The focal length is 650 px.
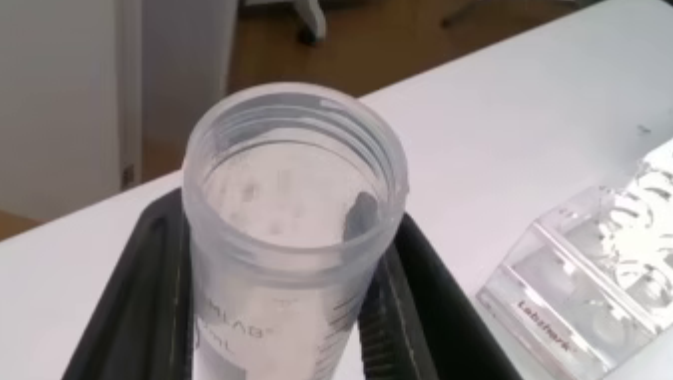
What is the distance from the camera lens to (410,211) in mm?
452

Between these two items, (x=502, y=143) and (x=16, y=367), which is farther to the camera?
(x=502, y=143)

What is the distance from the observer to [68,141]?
1.013 metres

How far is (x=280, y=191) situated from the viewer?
0.116m

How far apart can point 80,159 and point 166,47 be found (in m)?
0.285

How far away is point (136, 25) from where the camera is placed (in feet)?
2.921

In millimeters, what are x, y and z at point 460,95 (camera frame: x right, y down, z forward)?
(94, -74, 545)

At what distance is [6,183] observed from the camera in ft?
3.633

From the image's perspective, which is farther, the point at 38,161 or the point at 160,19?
the point at 160,19

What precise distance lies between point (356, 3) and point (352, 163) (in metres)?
1.842

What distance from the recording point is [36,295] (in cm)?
33.7

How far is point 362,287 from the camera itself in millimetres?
106

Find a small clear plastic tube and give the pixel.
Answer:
(284, 315)

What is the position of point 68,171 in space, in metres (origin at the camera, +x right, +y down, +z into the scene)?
(-0.463, -0.035, 1.065)

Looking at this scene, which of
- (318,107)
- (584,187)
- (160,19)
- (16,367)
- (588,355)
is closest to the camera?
(318,107)

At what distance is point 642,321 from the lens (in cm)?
35.6

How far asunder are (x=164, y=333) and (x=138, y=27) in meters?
0.890
